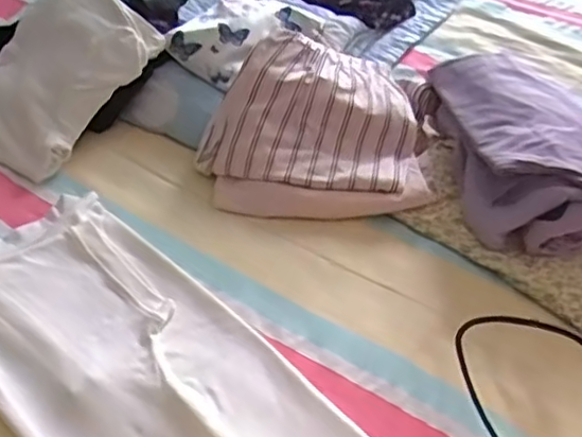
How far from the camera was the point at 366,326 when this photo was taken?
0.636m

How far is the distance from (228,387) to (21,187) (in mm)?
364

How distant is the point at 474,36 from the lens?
3.515 feet

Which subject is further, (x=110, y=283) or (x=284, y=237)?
(x=284, y=237)

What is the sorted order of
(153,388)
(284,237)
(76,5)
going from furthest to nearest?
(76,5)
(284,237)
(153,388)

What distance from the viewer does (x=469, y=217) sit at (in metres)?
0.711

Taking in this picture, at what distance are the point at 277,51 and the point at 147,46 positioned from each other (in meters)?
0.166

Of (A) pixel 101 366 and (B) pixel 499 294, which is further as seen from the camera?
(B) pixel 499 294

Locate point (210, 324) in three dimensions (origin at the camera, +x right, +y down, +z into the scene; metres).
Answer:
(-0.077, 0.101, 0.619)

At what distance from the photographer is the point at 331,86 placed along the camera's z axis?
2.564ft

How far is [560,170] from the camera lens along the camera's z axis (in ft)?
2.210

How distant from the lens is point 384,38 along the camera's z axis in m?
1.005

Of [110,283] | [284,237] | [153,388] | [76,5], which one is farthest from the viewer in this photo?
[76,5]

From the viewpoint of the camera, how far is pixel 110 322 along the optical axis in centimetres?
60.4

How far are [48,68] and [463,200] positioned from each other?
1.683 ft

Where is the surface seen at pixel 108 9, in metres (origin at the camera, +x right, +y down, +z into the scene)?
(-0.230, -0.265, 0.816)

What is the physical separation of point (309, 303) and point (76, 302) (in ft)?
0.741

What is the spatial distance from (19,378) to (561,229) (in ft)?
1.756

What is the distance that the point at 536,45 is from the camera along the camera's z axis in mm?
1061

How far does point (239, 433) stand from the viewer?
0.540m

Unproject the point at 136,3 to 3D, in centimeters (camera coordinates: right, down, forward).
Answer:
(-20.1, -27.8, 83.9)

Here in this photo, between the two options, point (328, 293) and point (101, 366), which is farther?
point (328, 293)

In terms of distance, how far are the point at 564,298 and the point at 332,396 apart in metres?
0.261
